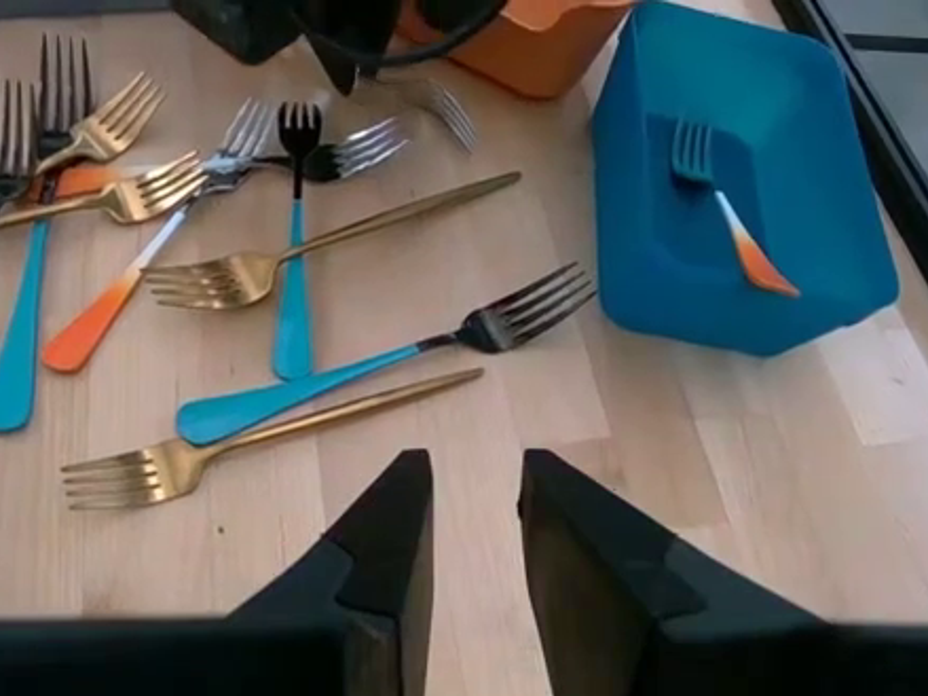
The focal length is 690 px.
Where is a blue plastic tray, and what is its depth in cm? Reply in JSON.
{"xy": [745, 77], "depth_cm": 41.2}
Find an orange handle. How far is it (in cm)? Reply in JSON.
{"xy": [68, 350], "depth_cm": 29.6}
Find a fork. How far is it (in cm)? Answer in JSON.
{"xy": [521, 316], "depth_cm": 34.7}
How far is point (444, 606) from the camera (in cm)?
28.2
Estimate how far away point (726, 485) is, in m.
0.332
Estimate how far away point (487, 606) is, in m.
0.285
